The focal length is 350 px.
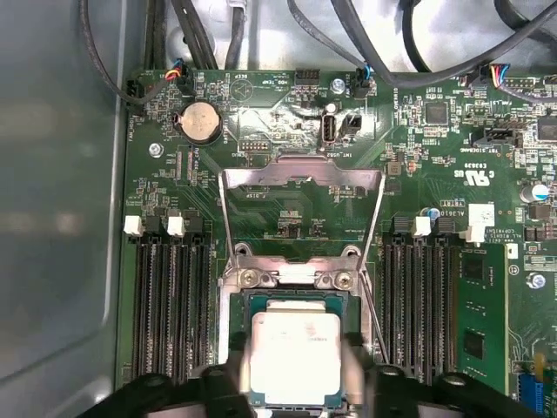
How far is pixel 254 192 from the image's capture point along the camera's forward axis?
177 mm

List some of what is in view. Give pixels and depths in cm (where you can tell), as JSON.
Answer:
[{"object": "coin battery", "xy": [200, 122], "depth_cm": 17.5}, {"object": "cpu cover", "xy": [300, 168]}]

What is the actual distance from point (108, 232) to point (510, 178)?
0.205 m

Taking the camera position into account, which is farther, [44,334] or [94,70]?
[94,70]

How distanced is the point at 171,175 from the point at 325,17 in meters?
0.126

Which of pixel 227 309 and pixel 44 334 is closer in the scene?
pixel 44 334

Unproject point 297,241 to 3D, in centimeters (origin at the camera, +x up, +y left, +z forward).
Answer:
(-1.5, -1.1, 17.6)

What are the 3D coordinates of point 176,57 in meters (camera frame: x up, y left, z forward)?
(0.090, 0.058, 0.200)

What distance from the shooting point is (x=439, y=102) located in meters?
0.180

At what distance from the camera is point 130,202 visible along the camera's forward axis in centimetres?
17.9

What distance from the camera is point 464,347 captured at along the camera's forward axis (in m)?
0.158

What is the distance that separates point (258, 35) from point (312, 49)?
33mm

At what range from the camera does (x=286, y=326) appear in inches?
6.47

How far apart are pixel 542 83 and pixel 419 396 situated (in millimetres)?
175

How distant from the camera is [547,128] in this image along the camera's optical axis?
177 mm

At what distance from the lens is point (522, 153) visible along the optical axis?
0.580 feet

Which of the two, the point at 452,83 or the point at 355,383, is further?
the point at 452,83

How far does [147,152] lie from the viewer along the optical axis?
18.0 centimetres
